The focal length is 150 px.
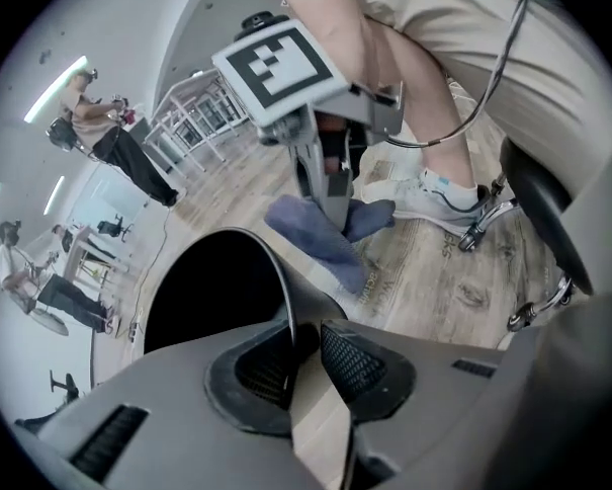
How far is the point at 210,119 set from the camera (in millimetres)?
2483

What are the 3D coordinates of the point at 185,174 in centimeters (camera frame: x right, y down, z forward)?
(-182.5, -106.5, 185.6)

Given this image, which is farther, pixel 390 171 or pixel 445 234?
pixel 390 171

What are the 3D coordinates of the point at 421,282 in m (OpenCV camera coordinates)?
(0.237, 0.078, 0.265)

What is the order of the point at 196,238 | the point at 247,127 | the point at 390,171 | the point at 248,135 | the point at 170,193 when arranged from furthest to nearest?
1. the point at 247,127
2. the point at 248,135
3. the point at 170,193
4. the point at 196,238
5. the point at 390,171

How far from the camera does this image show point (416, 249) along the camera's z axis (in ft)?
0.990

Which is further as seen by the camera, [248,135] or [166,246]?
[248,135]

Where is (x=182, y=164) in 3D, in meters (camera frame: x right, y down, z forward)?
(-2.698, -1.756, 2.591)

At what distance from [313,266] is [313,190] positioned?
264 mm

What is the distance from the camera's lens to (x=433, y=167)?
0.744ft

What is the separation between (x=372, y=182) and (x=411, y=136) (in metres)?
0.377

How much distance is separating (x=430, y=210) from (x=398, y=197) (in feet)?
0.264

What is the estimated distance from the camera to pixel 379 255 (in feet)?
1.082

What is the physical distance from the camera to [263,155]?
923 millimetres

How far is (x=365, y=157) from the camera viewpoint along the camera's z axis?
0.520 m

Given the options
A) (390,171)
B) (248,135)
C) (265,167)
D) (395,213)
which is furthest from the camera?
(248,135)

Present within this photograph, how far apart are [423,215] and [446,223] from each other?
5.8 cm

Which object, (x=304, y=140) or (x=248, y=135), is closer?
(x=304, y=140)

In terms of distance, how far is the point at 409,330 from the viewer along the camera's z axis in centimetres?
23.3

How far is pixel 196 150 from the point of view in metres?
2.681

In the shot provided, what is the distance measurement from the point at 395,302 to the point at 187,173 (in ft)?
8.980

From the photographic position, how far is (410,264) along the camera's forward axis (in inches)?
11.50

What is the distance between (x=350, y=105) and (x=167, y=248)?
1226mm
